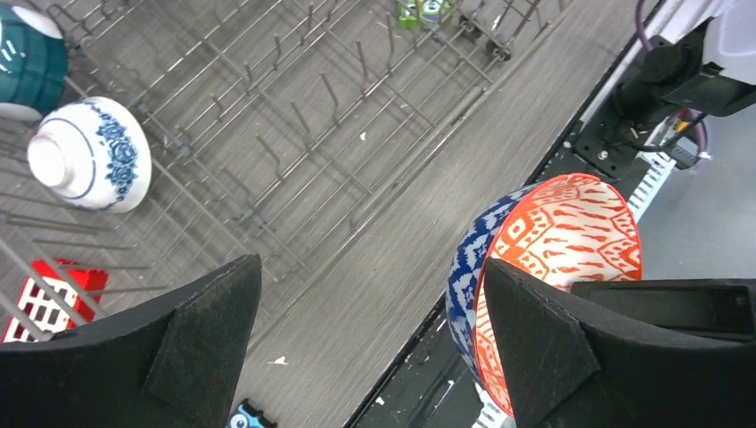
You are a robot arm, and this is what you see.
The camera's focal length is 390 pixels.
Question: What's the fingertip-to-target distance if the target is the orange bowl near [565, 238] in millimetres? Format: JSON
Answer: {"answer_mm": 129}

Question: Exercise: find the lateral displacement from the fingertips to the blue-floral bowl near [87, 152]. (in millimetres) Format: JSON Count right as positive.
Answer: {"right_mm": -259}

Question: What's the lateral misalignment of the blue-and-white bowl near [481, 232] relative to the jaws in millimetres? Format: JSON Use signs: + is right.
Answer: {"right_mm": 46}

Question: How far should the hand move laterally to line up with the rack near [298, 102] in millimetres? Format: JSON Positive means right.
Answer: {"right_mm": -97}

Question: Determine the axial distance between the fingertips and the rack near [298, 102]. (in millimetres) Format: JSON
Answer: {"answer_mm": 335}

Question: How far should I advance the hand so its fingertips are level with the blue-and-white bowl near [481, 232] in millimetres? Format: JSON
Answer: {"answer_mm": 17}

